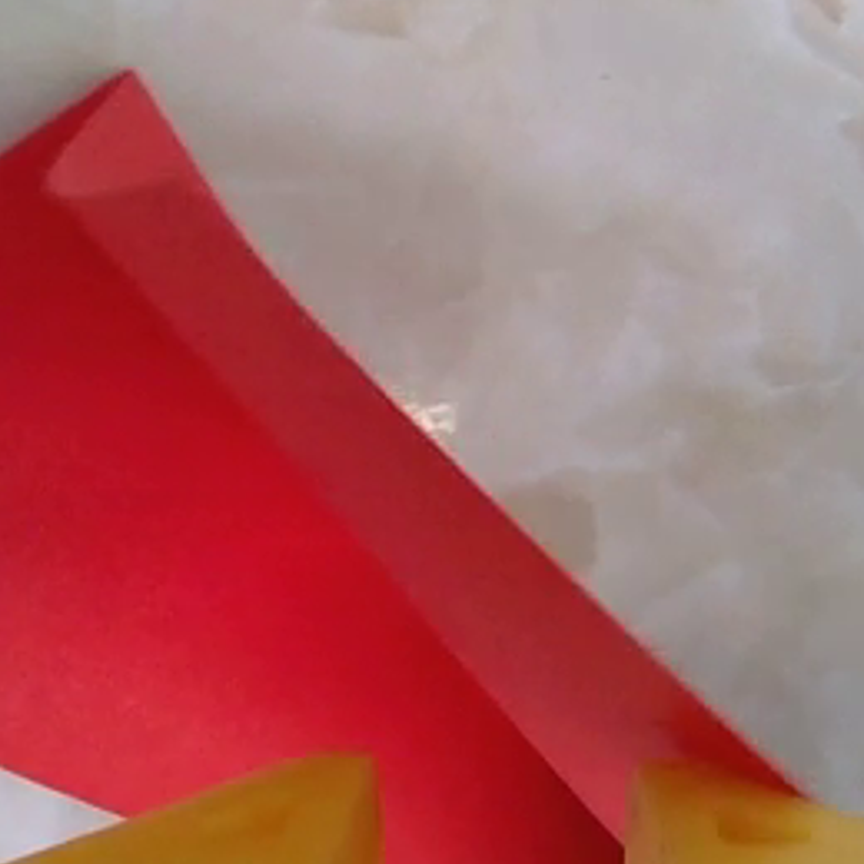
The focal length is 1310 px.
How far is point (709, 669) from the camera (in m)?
0.21
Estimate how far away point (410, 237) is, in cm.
16.8
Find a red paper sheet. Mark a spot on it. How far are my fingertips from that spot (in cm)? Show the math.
Where the fingertips would meet: at (508, 820), depth ~ 9.4 cm
Red paper sheet: at (41, 490), depth ~ 14.1 cm
Ahead = object depth - fingertip depth = 14.1 - 9.4 = 4.7 cm
Right of the fingertips ~ -5.0 cm
Down from the fingertips ~ -1.8 cm
Distance = sqrt(ahead**2 + right**2 + down**2) = sqrt(4.7**2 + (-5.0)**2 + (-1.8)**2) = 7.1 cm
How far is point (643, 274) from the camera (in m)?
0.19
